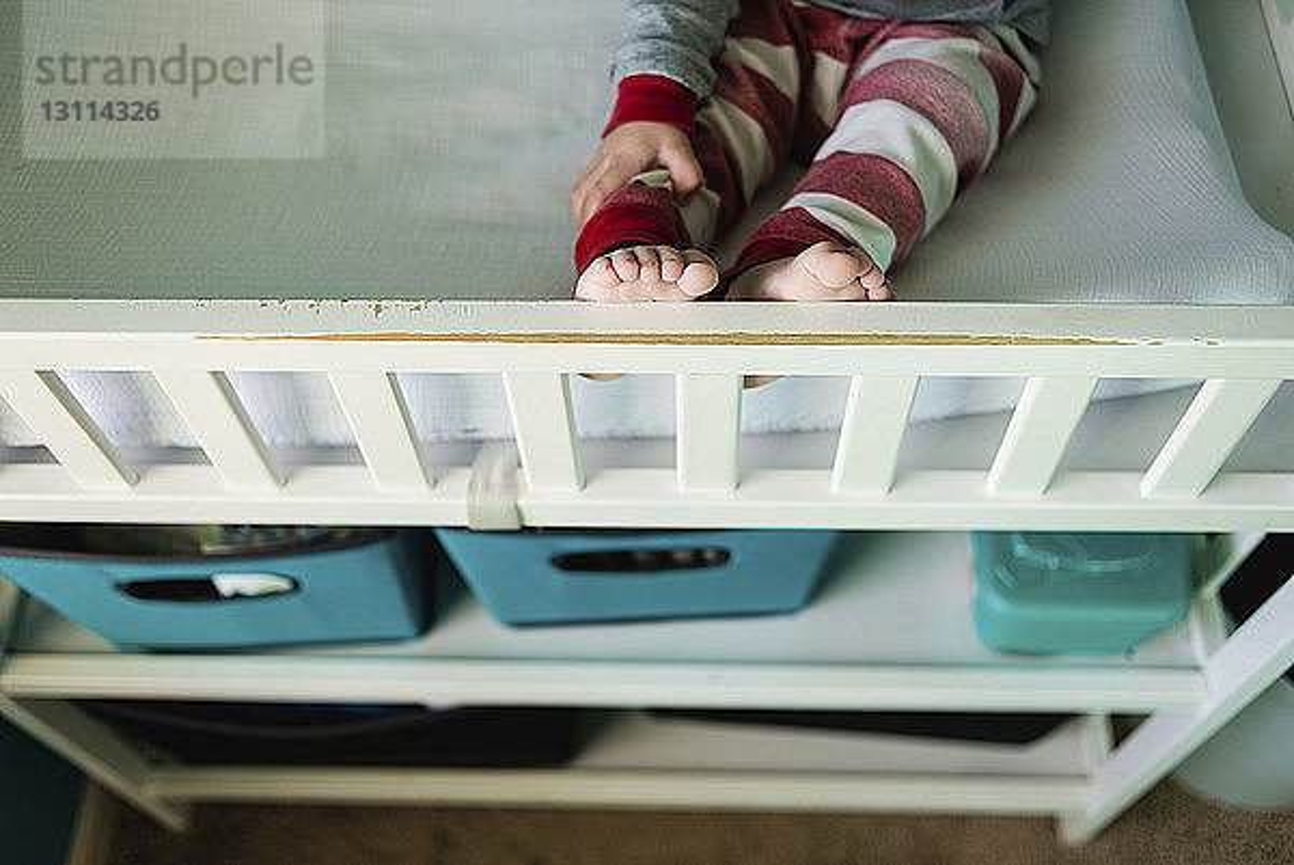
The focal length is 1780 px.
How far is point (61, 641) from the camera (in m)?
1.338
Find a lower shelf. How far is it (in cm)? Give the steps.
Position in the image: (710, 771)
Opposite edges: (154, 784), (1105, 751)
Apparent size = √((1105 − 154)² + (784 − 751)²) = 952 px
True size ≈ 81.0 cm
Depth = focal length × true size ÷ apparent size = 1780 × 81.0 ÷ 952 = 151.4 cm
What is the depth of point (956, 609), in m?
1.342
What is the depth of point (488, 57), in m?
1.279
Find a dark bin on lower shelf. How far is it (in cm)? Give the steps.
Position in the image: (346, 732)
Opposite edges: (87, 706), (579, 740)
Apparent size = √((579 − 87)² + (740 − 706)²) = 493 px
True size ≈ 40.1 cm
Depth = focal length × true size ÷ apparent size = 1780 × 40.1 ÷ 493 = 144.8 cm
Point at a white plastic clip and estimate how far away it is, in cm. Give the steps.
Position in the image: (494, 488)
Opposite edges: (492, 529), (497, 443)
Apparent size = √((497 − 492)² + (529 − 443)²) = 86 px
True size ≈ 5.3 cm
Depth = focal length × true size ÷ apparent size = 1780 × 5.3 ÷ 86 = 109.7 cm
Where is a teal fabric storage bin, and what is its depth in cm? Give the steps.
Position in the image: (635, 572)
Opposite edges: (462, 572), (820, 568)
Apparent size = √((820 − 462)² + (572 − 568)²) = 358 px
True size ≈ 26.1 cm
Depth = focal length × true size ÷ apparent size = 1780 × 26.1 ÷ 358 = 129.8 cm
